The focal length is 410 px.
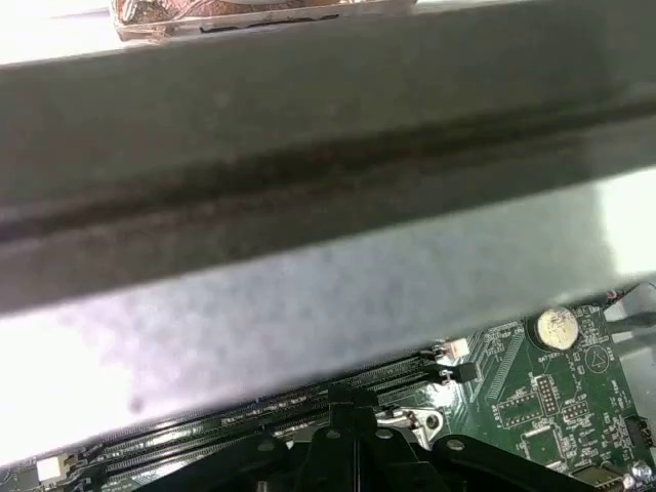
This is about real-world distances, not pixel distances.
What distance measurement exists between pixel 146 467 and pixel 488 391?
0.468 feet

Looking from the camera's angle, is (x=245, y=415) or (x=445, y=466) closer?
(x=445, y=466)

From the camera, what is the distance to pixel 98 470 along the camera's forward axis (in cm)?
14.6

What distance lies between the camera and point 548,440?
17.7 cm

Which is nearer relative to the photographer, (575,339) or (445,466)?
(445,466)

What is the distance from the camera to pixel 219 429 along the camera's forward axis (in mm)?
157

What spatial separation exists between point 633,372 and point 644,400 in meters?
0.014

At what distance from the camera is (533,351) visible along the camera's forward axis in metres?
0.183

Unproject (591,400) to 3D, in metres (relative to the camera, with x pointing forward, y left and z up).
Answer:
(0.183, -0.121, -0.068)

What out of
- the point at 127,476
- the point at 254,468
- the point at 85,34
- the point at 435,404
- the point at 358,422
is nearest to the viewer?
the point at 254,468

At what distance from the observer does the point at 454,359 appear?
162mm

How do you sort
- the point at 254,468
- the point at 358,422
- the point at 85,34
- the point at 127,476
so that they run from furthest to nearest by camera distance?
the point at 85,34 > the point at 127,476 > the point at 358,422 > the point at 254,468

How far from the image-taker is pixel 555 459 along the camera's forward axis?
0.176 m

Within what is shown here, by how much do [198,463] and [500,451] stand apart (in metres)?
0.072

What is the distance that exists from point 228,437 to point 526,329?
5.40 inches

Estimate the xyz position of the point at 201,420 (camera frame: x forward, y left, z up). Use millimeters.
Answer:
(156, 48, -65)

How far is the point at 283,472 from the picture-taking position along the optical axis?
96mm

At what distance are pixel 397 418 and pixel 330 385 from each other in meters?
0.030

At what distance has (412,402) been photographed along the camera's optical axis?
0.170 meters

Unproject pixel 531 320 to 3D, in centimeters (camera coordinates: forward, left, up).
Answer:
(18.2, -9.2, -3.1)

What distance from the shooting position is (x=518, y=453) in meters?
0.174

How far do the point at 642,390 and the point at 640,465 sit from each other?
3.9 cm

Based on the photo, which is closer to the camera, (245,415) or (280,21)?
(245,415)
